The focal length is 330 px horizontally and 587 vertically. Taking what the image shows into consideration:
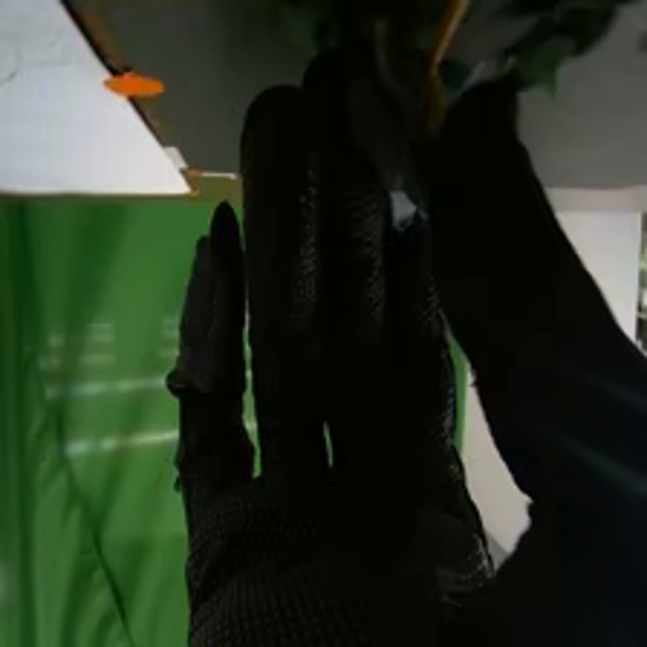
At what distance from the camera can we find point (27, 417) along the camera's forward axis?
101.2cm

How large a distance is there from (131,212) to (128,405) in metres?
0.369

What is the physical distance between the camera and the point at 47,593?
1.058 m

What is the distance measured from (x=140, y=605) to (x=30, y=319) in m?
0.647

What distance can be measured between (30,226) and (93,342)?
26.0cm

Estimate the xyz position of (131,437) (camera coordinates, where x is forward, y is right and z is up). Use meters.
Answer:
(1.116, -0.673, -0.226)

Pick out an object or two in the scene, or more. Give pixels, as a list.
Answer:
- thin brown stem (443, 50)

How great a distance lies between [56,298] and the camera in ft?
3.371

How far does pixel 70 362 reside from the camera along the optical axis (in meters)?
1.046

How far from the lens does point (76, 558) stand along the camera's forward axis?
1079 millimetres

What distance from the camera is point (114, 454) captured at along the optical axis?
1101 mm

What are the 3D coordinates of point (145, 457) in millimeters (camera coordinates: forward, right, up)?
(1136, -633, -269)

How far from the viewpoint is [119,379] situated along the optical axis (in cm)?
109.5

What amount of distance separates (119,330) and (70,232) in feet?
0.729

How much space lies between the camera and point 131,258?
1.085 metres
